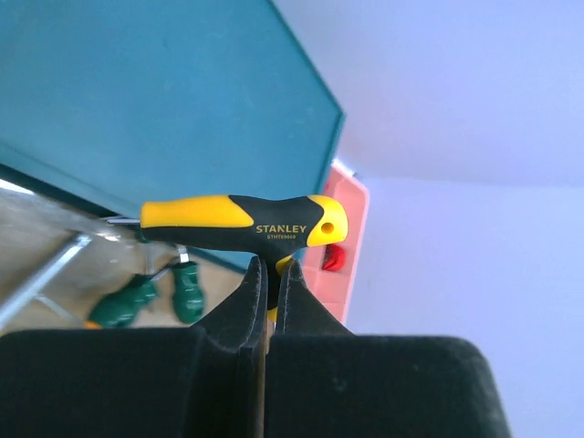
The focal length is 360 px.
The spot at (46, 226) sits 25.8cm from the camera.
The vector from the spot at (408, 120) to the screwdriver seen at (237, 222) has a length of 50.5cm.
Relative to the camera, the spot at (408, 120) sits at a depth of 56.3cm.
